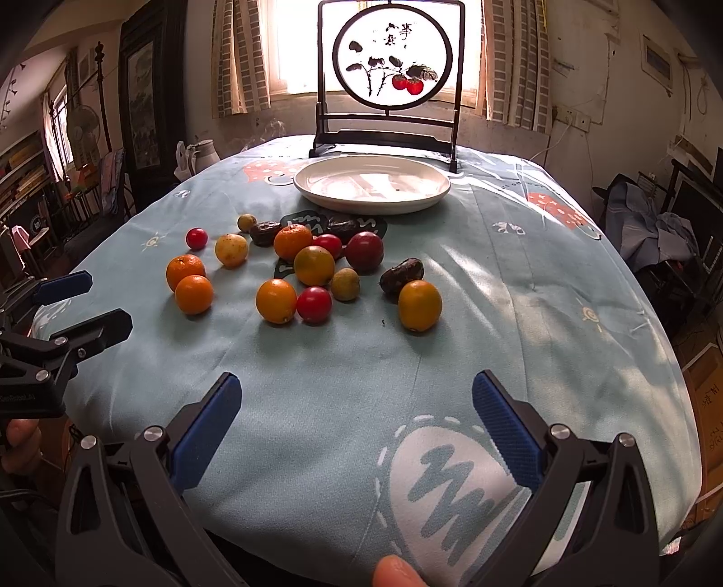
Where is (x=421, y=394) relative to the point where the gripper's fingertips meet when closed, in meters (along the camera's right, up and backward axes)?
(0.042, -0.031, -0.048)

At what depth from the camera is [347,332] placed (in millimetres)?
226

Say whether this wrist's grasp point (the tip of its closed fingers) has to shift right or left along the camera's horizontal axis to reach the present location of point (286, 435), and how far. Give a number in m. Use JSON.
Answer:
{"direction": "left", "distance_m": 0.046}

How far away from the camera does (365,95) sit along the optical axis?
0.57 metres

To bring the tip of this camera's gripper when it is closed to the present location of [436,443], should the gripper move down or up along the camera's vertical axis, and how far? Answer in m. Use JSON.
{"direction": "down", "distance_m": 0.053}

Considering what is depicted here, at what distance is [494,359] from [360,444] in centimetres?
12.1

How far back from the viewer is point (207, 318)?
23.8 centimetres

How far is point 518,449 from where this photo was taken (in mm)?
68

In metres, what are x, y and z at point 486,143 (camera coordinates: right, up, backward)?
(0.595, 0.699, -1.055)

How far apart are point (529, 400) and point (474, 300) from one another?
0.11m

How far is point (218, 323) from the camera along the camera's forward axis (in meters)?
0.23

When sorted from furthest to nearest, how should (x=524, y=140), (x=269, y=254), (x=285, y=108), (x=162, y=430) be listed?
(x=285, y=108), (x=524, y=140), (x=269, y=254), (x=162, y=430)

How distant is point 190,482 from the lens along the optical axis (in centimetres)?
5.8

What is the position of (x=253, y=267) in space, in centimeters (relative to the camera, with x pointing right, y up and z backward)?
(-11.7, 3.0, -29.5)

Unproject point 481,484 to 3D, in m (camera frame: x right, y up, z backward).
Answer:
(0.071, -0.108, -0.120)

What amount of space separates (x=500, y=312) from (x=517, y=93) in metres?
1.05

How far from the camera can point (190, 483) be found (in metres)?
0.06

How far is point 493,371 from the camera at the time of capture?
187 millimetres

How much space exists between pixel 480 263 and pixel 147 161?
1992 mm

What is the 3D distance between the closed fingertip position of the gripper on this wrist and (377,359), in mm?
78

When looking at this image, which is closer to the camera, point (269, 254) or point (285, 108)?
point (269, 254)

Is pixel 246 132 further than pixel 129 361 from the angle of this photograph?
Yes

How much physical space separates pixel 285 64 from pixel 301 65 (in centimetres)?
10.7

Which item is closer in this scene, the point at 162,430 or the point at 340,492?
the point at 162,430

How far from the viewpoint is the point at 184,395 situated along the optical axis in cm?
17.1

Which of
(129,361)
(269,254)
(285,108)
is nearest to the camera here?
(129,361)

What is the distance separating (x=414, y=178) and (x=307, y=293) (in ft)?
1.22
